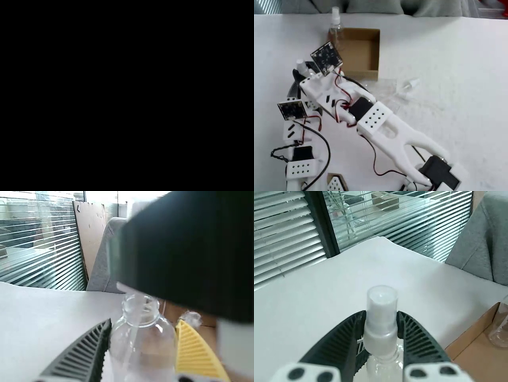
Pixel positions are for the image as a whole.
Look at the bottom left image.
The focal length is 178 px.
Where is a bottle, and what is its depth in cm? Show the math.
Location: (139, 350)
Edge pixels: (110, 338), (176, 338)
Size in pixels = 176 − 110 = 66 px
Actual size ≈ 3.8 cm
Depth = focal length × actual size / size in pixels = 178 × 3.8 / 66 = 10.2 cm
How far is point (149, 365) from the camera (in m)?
0.097
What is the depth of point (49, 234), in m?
0.867
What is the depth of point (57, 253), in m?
0.929
